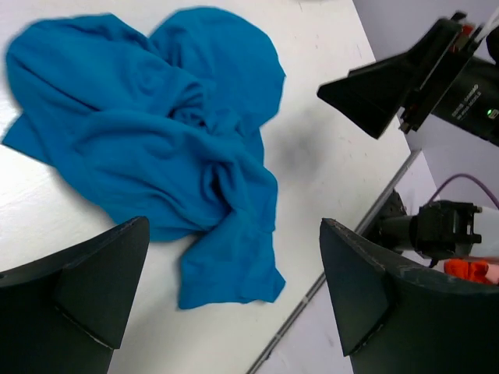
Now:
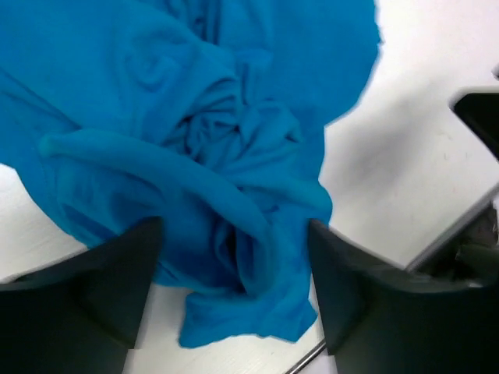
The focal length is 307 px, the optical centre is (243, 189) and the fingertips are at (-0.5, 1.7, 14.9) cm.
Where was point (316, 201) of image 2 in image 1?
[267, 176]
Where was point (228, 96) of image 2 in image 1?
[198, 93]
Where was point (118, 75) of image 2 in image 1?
[128, 84]
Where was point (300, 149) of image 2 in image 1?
[245, 142]
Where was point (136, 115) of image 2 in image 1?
[141, 106]
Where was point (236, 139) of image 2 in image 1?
[204, 128]
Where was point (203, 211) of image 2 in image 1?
[194, 160]
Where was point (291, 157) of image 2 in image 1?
[241, 140]
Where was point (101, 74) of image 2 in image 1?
[117, 83]
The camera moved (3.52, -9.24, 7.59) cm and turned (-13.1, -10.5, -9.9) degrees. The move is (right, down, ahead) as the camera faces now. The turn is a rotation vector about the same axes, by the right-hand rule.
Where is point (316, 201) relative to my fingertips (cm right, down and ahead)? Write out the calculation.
Same point in image 1: (267, 176)
Lens distortion: small
Without the rotation = (267, 176) rotated by (13.1, 10.5, 9.9) degrees = (335, 112)
Disparity in y = 112 - 201 = -89 px
Pixels from centre = 112 - 189 = -77 px
Depth = (focal length · move down - pixels from centre · move ahead) / disparity = (307 · (-9.24) - (-77) · 7.59) / (-89) = (-2836.68 - (-584.43)) / (-89) = -2252.25 / (-89) = 25.3 cm
Right of the camera = (x - centre x) · depth / focal length = (316 - 243) · 25.3 / 307 = 6.0 cm
Down from the camera = (y - centre y) · depth / focal length = (201 - 189) · 25.3 / 307 = 1.0 cm
From the fingertips = (right, down, depth) - fingertips = (6.0, 1.0, 25.3) - (-0.5, 1.7, 14.9) = (6.5, -0.7, 10.4) cm
If I closed now, would that point be between the fingertips? no
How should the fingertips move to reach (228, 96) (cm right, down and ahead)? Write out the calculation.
Same point in image 1: (198, 93)
Lens distortion: small
Without the rotation = (198, 93) rotated by (13.1, 10.5, 9.9) degrees = (278, 7)
Disparity in y = 7 - 96 = -89 px
Pixels from centre = 7 - 189 = -182 px
Depth = (focal length · move down - pixels from centre · move ahead) / disparity = (307 · (-9.24) - (-182) · 7.59) / (-89) = (-2836.68 - (-1381.38)) / (-89) = -1455.3 / (-89) = 16.4 cm
Right of the camera = (x - centre x) · depth / focal length = (228 - 243) · 16.4 / 307 = -0.8 cm
Down from the camera = (y - centre y) · depth / focal length = (96 - 189) · 16.4 / 307 = -5.0 cm
From the fingertips = (right, down, depth) - fingertips = (-0.8, -5.0, 16.4) - (-0.5, 1.7, 14.9) = (-0.3, -6.7, 1.5) cm
If I closed now, would that point be between the fingertips? no
